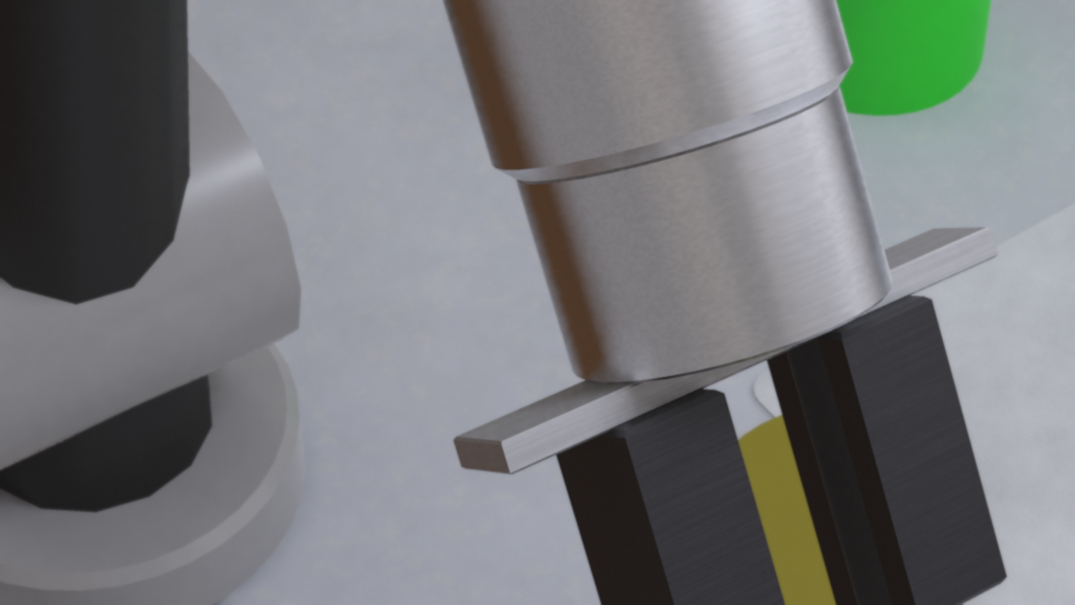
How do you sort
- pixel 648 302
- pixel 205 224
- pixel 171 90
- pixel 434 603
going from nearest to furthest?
pixel 648 302
pixel 171 90
pixel 205 224
pixel 434 603

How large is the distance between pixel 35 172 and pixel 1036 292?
1.347 feet

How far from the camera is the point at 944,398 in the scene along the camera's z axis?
0.503 metres

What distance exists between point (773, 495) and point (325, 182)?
231 mm

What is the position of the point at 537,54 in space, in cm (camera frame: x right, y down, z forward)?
(0.0, -4.1, 45.7)

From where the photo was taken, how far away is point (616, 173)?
46.1 cm

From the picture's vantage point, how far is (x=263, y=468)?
926 mm

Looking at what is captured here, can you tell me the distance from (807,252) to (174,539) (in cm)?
47.8

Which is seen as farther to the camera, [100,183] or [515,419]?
[100,183]

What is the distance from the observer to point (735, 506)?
18.84 inches

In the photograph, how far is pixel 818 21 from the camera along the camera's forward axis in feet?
1.528

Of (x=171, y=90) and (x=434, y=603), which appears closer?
(x=171, y=90)

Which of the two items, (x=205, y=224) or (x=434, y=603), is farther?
(x=434, y=603)

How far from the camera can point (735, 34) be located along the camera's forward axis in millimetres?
453

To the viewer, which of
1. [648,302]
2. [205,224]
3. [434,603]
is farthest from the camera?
[434,603]

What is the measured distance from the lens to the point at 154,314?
84.8cm

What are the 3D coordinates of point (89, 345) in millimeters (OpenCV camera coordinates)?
(-137, 13, 841)

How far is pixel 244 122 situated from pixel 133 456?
0.229 meters

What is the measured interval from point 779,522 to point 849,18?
0.220 m

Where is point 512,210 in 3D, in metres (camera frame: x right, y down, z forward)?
(-0.010, -0.035, 1.058)

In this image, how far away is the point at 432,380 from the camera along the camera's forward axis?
3.277 ft

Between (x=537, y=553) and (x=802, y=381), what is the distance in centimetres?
44.9

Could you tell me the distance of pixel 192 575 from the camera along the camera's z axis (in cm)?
90.9
